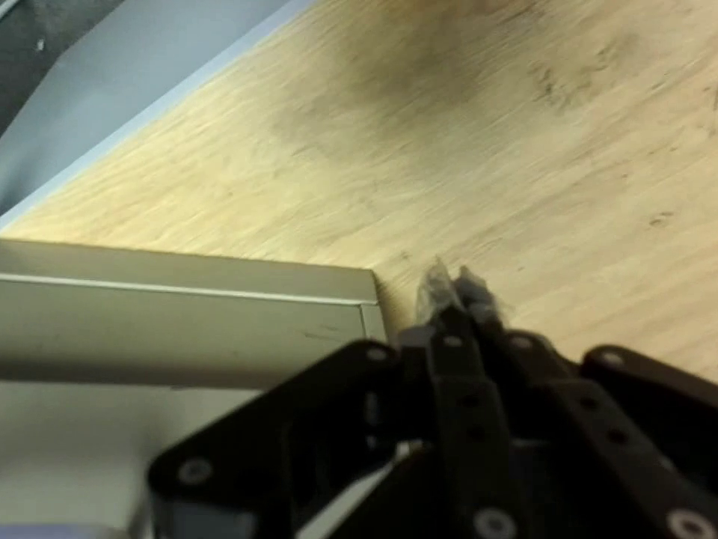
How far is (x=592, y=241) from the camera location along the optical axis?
1.180 feet

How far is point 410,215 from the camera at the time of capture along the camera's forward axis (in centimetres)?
33.3

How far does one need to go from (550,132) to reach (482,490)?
0.270 metres

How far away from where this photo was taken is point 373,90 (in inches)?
11.04

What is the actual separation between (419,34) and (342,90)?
1.79 inches

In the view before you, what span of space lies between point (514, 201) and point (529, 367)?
0.231m

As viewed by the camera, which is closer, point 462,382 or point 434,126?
point 462,382

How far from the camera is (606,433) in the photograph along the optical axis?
9.1cm

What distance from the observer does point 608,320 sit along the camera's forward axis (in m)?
0.410

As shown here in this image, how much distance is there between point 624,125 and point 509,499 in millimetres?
289

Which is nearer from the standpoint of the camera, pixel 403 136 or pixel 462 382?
pixel 462 382

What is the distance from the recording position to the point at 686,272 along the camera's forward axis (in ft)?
1.266

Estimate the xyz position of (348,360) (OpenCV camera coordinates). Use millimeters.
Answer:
(-2, 20, 118)

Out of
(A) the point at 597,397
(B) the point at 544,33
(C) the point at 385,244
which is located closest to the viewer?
(A) the point at 597,397

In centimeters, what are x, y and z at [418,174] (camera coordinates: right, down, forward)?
(3.4, -5.5, 31.5)

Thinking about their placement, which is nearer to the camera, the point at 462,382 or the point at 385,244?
the point at 462,382

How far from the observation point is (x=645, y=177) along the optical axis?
1.089ft

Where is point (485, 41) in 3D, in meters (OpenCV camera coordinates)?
(0.062, -0.112, 0.271)

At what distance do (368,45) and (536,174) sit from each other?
126mm

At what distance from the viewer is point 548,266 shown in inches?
14.58

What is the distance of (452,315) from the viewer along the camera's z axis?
14.5 centimetres

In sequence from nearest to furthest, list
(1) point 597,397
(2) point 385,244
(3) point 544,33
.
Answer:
(1) point 597,397, (3) point 544,33, (2) point 385,244

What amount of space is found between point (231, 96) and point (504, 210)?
0.567 feet
